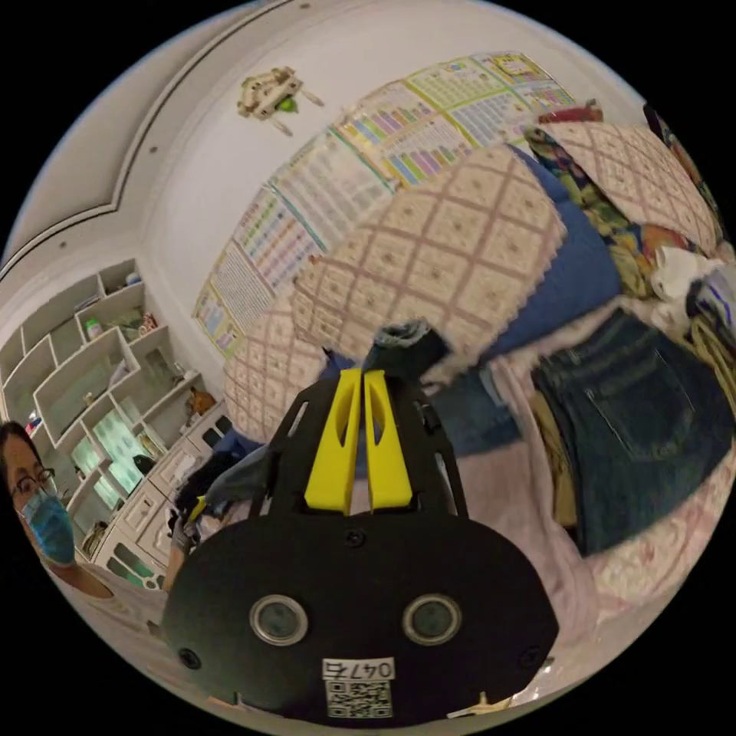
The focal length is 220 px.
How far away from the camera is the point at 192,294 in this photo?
4.731ft

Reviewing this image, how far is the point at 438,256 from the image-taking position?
1.748ft

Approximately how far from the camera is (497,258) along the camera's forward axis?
0.460m

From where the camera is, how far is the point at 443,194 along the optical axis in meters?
0.482

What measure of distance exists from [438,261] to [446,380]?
346 millimetres

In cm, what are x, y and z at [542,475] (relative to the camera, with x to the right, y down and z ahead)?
(26.0, 15.4, 23.7)

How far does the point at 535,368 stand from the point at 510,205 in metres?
0.445

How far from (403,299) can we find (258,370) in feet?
2.659

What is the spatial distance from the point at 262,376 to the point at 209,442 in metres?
1.131

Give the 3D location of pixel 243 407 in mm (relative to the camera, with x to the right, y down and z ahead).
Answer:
(-763, 216, 1187)

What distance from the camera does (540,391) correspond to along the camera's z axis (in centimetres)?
36.4

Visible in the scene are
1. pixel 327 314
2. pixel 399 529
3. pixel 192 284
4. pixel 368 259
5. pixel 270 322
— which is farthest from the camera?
pixel 192 284

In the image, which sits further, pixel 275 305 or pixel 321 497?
pixel 275 305

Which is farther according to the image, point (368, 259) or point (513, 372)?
point (368, 259)

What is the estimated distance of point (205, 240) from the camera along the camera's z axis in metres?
1.144

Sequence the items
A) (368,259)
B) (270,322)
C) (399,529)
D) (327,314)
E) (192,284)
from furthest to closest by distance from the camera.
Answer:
(192,284) > (270,322) > (327,314) > (368,259) > (399,529)

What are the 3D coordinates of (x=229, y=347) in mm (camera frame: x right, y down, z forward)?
(-1188, -210, 1629)

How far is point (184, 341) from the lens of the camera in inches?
63.56

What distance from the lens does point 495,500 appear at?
0.293 metres

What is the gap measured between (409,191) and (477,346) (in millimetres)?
521

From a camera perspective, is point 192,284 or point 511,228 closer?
point 511,228

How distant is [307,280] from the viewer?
2.702ft

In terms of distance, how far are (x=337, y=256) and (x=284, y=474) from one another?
773 millimetres
